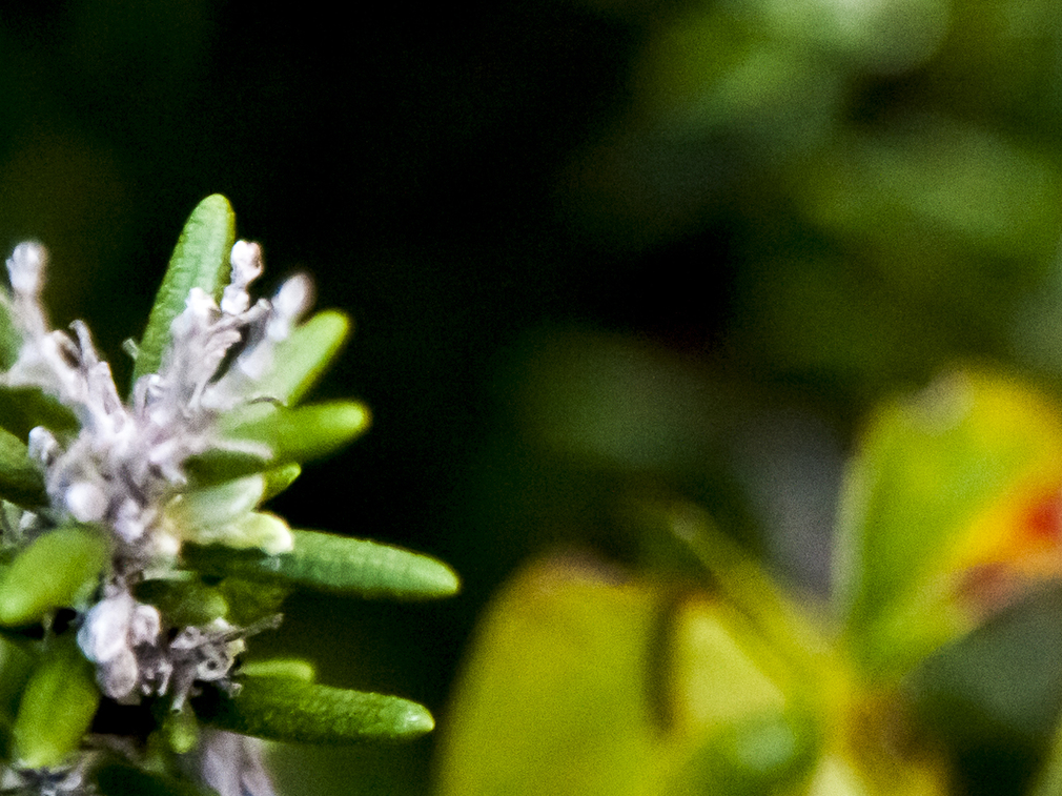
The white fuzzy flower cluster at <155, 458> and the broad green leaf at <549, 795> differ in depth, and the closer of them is the white fuzzy flower cluster.
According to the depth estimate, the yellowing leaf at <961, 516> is 150 mm from the camera.
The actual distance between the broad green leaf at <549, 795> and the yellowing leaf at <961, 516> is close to 23 mm.
